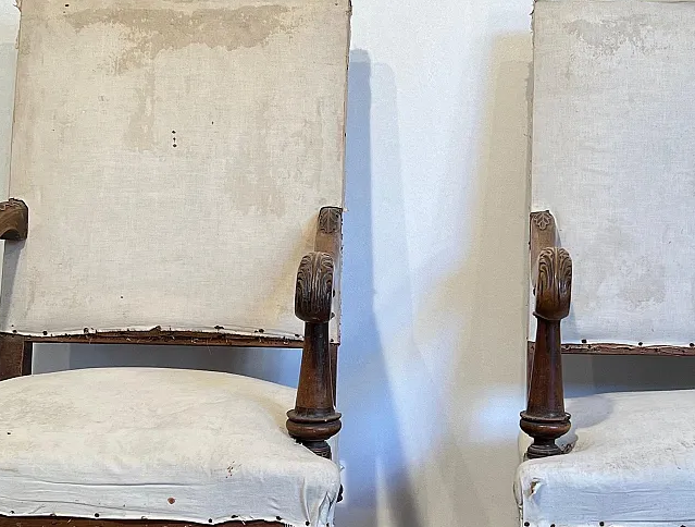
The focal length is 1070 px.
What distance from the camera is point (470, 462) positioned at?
83.3 inches

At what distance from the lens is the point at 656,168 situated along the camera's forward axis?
1.77 metres

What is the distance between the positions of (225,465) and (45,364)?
0.98 m

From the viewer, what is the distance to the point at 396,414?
83.4 inches

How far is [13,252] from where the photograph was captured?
6.05ft

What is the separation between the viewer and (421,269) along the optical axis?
2113mm

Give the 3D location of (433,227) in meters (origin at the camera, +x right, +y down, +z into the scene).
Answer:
(0.17, -0.07, 2.11)

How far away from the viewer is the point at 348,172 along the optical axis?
2119 mm

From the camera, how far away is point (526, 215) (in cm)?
210

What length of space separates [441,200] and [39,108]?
751 millimetres

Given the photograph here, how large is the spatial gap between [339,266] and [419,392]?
48 centimetres

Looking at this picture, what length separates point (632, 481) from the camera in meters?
1.30

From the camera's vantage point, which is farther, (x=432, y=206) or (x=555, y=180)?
(x=432, y=206)

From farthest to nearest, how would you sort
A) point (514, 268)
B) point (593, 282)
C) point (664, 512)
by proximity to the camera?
point (514, 268) > point (593, 282) > point (664, 512)

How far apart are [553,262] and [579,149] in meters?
0.50

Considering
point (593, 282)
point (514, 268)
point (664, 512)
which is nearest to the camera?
point (664, 512)

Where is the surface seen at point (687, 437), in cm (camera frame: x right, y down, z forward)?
(44, 22, 134)

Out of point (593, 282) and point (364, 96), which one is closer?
point (593, 282)

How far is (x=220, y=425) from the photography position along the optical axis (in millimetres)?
1382

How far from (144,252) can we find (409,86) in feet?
2.07

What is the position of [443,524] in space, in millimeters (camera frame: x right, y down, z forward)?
(192, 523, 2119)

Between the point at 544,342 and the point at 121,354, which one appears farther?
the point at 121,354

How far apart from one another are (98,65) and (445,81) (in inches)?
25.6
